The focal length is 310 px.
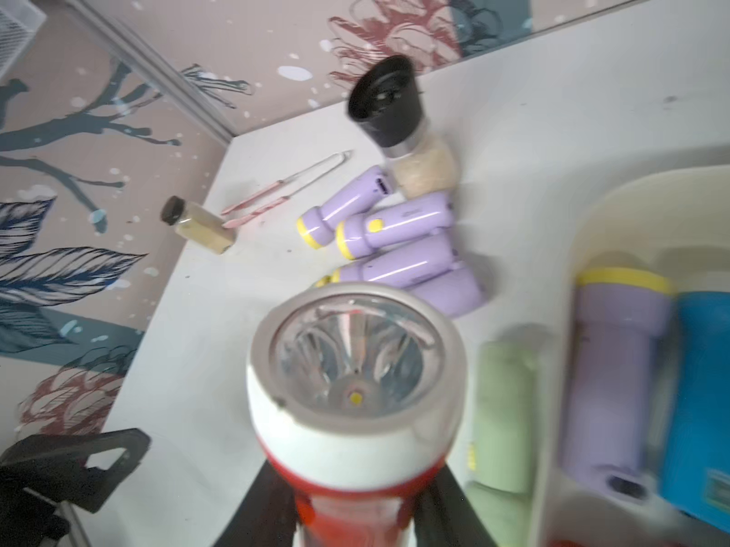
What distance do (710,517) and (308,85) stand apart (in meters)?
0.644

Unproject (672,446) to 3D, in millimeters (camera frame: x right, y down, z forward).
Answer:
(162, 85, 168)

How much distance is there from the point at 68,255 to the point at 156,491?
0.409m

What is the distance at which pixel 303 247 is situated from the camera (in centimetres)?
42.4

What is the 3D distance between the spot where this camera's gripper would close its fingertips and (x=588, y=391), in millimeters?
163

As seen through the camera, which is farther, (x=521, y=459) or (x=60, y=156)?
(x=60, y=156)

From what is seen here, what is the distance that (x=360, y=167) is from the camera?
424mm

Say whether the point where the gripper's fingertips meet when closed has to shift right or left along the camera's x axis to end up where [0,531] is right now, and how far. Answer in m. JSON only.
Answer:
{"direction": "left", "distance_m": 0.206}

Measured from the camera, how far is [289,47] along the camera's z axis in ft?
1.629

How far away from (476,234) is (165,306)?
565mm

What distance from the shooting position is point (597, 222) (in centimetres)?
18.7

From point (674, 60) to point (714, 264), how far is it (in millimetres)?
179

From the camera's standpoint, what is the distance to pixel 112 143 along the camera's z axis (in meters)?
0.560

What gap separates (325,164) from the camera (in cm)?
44.7

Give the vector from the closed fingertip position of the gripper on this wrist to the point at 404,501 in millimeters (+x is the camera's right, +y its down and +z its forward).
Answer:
(11, -7, -34)

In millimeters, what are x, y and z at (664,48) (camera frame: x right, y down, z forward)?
(259, -183, 274)

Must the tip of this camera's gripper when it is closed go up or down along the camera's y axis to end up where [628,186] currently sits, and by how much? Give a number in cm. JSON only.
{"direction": "up", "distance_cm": 9.4}

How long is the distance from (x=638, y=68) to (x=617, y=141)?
0.074m

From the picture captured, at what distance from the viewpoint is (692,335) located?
176 millimetres

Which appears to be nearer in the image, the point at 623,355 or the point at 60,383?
the point at 623,355

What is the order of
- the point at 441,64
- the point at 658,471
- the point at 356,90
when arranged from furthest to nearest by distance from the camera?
the point at 441,64
the point at 356,90
the point at 658,471

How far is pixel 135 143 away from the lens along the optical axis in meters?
0.589

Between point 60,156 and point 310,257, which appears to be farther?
point 60,156

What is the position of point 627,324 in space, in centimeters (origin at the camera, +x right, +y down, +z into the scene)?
(15.3, 2.8, 18.5)

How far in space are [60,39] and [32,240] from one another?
31.7cm

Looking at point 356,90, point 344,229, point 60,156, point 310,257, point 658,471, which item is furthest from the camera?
point 60,156

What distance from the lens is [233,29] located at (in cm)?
49.5
